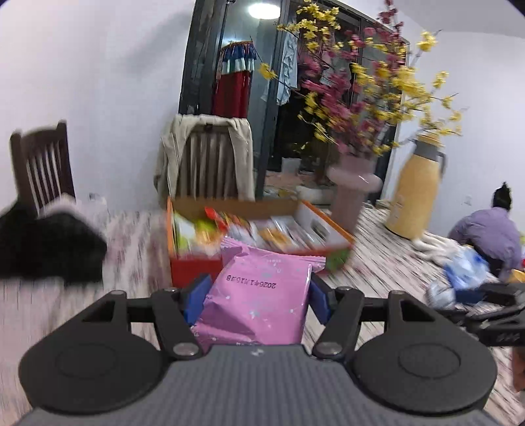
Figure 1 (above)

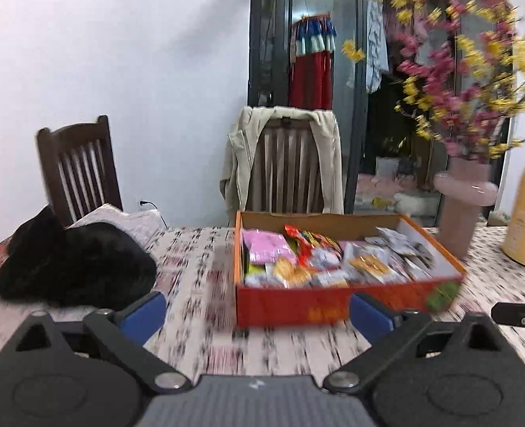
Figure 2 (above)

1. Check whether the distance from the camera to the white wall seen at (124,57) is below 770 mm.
No.
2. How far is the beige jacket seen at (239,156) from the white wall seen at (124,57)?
741 mm.
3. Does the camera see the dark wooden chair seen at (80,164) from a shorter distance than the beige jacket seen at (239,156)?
Yes.
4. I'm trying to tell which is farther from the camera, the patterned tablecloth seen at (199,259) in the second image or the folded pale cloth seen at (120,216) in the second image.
The folded pale cloth.
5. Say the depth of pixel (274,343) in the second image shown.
325 mm.
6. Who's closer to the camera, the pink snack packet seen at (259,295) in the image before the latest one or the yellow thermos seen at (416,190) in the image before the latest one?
The pink snack packet.
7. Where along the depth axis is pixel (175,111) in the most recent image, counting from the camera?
1673 mm.
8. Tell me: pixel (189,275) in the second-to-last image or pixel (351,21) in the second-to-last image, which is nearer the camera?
Pixel (189,275) in the second-to-last image.
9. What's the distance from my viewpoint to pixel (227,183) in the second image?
1387 mm.
